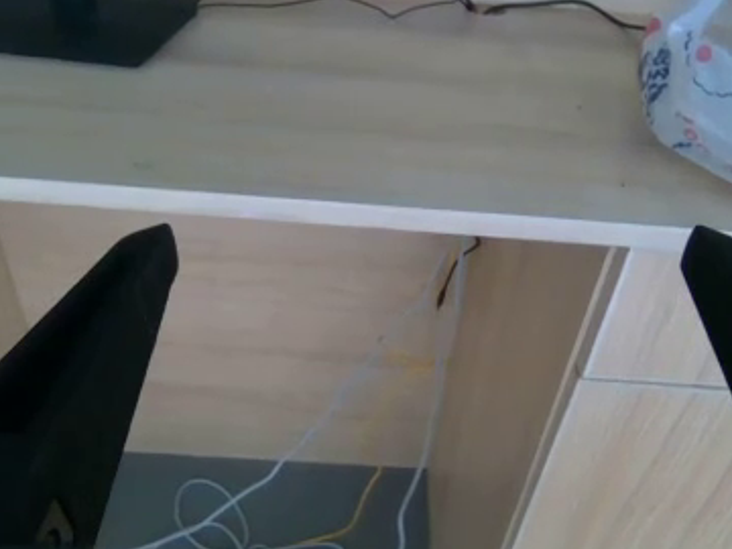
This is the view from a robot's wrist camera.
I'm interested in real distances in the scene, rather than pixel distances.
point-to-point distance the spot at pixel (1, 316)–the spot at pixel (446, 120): 84.8 centimetres
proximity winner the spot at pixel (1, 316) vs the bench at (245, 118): the bench at (245, 118)
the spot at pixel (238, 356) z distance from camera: 122.9 centimetres
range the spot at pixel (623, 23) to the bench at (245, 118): 51.7 centimetres
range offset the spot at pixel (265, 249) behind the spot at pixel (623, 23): 26.3 centimetres
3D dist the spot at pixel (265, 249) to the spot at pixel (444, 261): 28.2 centimetres
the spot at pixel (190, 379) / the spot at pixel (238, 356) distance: 12.1 centimetres
